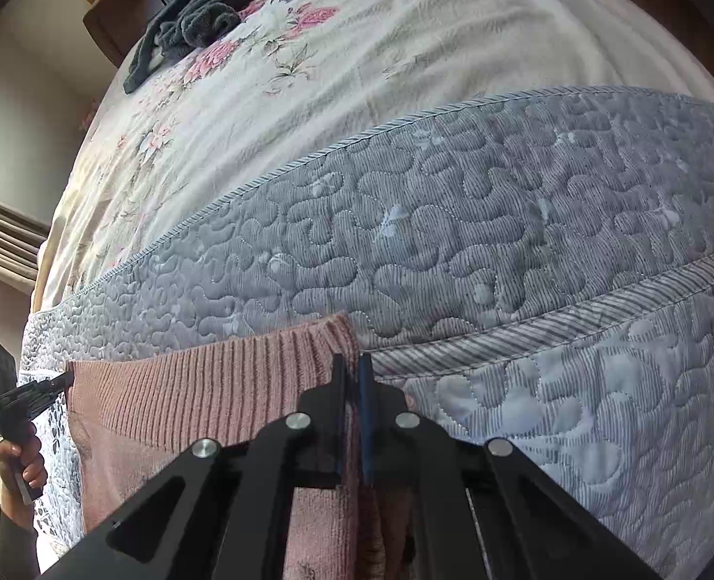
Range to the surface at <503, 265>? Use metres. Digits only.
0.139
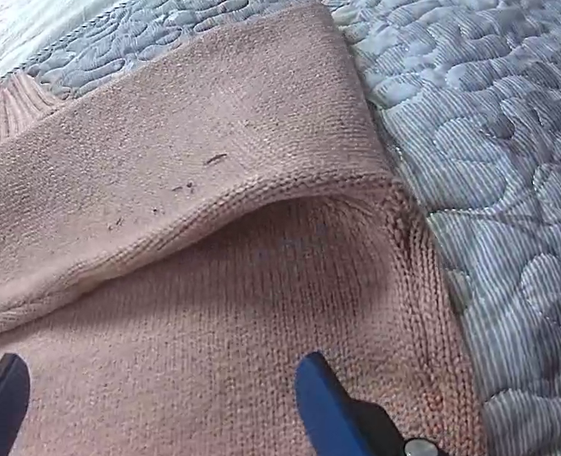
Range to the surface at <318, 233>? Use metres. Digits only.
0.152
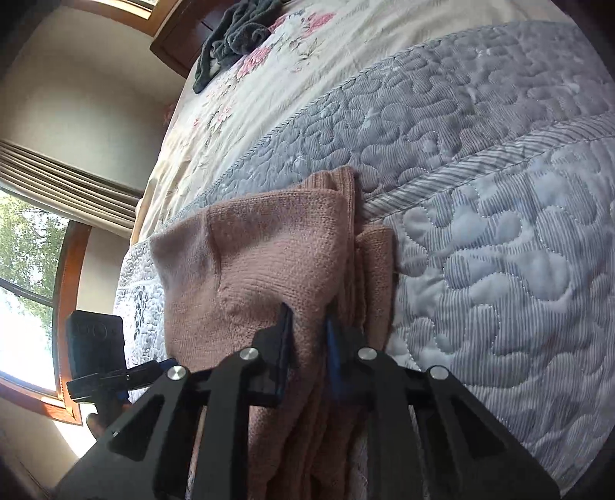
Range to the surface at <215, 383>? Use metres. Digits only.
0.062
